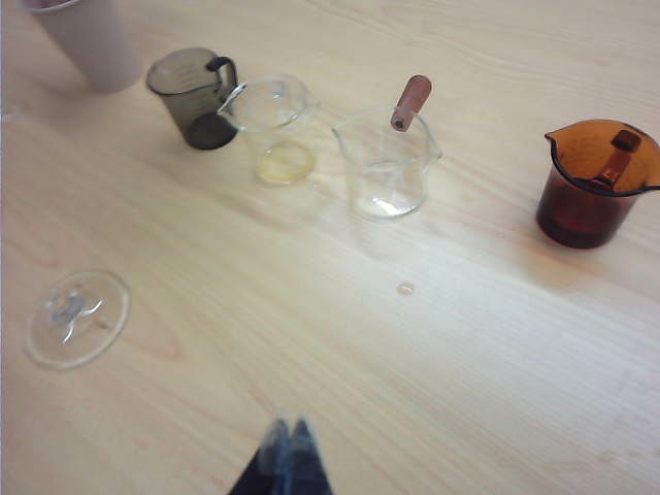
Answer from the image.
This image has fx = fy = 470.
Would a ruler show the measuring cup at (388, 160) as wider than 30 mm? Yes.
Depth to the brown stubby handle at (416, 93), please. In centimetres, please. It's about 34.0 cm away.
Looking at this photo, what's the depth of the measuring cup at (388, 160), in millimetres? About 370 mm.
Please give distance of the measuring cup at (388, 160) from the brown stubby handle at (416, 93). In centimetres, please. That's roughly 5.5 cm.
